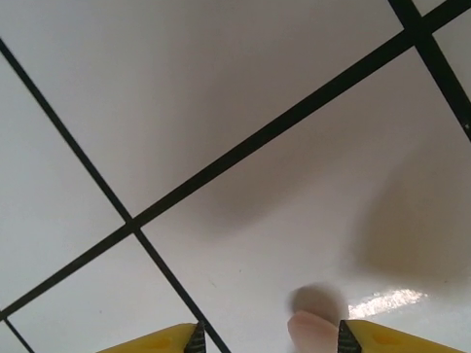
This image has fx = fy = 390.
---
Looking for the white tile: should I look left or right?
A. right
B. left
B
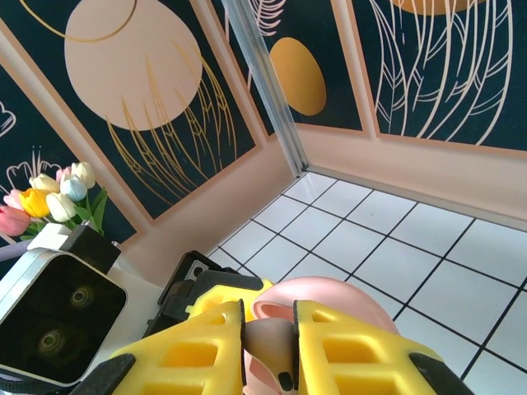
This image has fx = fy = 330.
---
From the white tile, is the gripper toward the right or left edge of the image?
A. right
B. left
B
